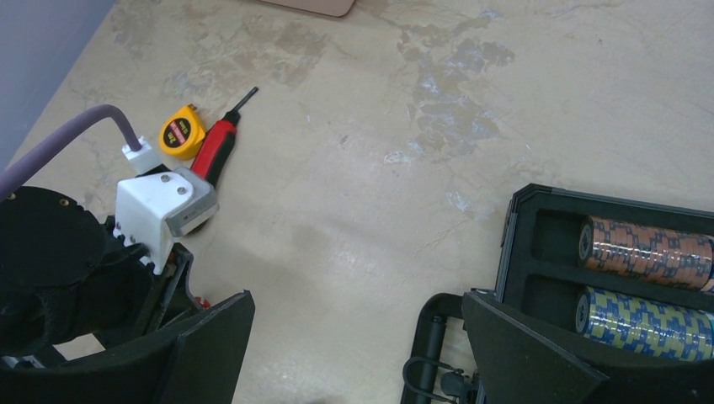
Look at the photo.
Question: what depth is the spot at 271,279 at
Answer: About 15.0in.

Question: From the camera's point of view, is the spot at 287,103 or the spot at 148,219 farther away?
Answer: The spot at 287,103.

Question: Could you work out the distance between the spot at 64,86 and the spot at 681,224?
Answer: About 30.3in.

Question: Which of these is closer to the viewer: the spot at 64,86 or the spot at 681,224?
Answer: The spot at 681,224.

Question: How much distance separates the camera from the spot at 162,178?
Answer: About 10.5in.

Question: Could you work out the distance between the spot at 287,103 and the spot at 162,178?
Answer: About 8.1in.

